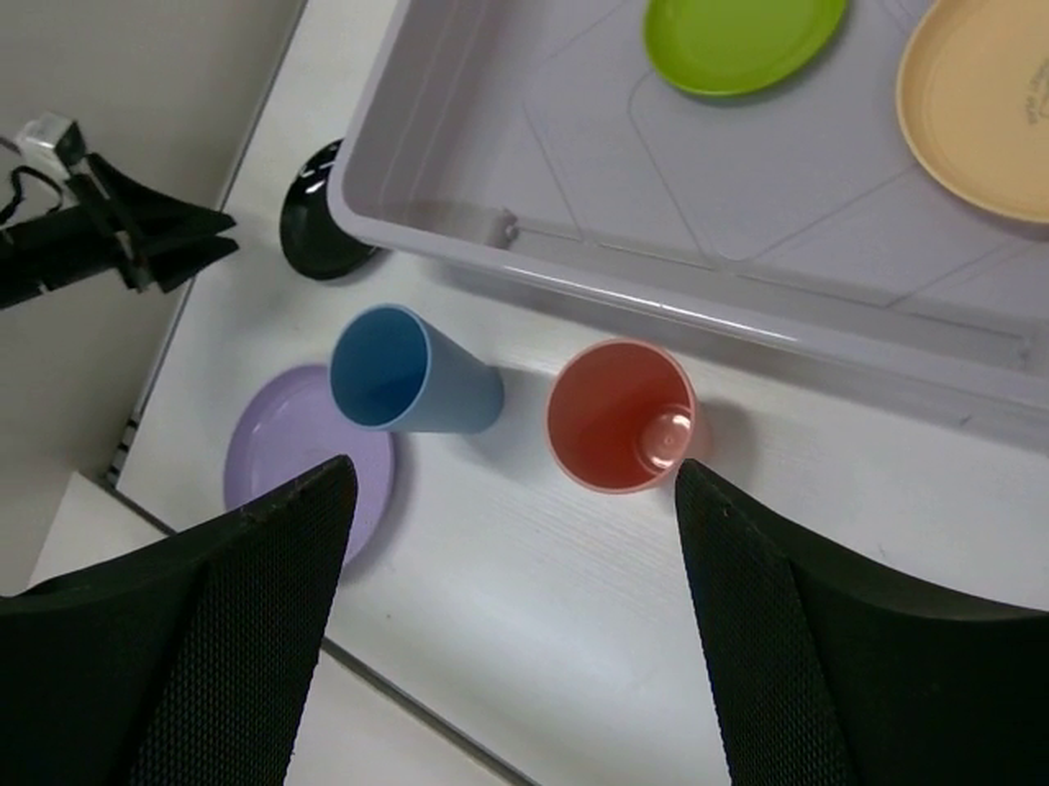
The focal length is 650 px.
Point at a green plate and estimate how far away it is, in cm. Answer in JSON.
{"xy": [712, 48], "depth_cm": 50.3}
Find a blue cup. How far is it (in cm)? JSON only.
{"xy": [402, 377], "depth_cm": 50.8}
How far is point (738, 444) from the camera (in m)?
0.447
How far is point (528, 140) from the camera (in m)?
0.566
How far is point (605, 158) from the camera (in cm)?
52.9
